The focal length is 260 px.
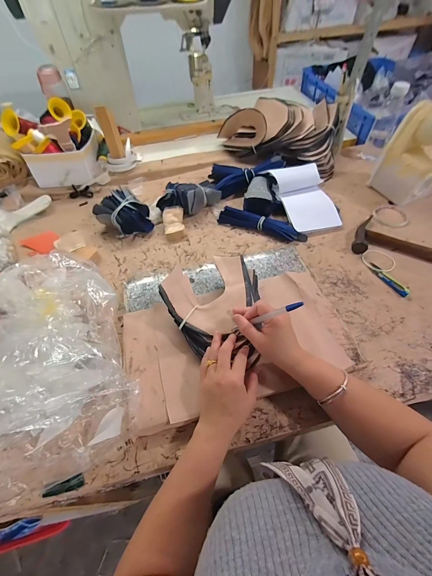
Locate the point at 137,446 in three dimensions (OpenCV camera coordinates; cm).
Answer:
(-12.0, 24.0, 40.1)

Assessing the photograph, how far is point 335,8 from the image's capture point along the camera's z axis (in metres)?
1.700

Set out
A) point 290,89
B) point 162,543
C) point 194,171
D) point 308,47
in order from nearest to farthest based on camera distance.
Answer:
point 162,543 → point 194,171 → point 290,89 → point 308,47

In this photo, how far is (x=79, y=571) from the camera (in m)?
0.856

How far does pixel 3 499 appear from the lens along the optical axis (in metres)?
0.361

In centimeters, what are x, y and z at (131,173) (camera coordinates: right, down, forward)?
(-25.5, -34.4, 79.7)

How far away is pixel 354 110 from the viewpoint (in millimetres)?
940

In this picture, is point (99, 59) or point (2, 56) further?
point (2, 56)

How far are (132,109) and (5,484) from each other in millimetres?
1026

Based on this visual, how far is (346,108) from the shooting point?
31.28 inches

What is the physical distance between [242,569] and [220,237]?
0.579 metres

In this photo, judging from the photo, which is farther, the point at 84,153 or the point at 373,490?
the point at 84,153

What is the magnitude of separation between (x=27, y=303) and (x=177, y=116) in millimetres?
897

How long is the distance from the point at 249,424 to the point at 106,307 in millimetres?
304

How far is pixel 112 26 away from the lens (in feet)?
2.444

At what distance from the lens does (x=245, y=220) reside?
67.8 cm

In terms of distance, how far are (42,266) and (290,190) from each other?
0.599 m

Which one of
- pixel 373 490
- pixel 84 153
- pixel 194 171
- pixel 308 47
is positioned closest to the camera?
pixel 373 490

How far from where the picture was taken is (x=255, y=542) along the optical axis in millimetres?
221

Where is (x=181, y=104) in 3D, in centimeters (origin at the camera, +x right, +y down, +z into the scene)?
(-14.5, -77.6, 112.0)

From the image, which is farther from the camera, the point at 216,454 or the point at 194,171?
the point at 194,171

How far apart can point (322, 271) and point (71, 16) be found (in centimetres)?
94.0

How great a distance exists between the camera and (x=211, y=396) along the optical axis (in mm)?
380
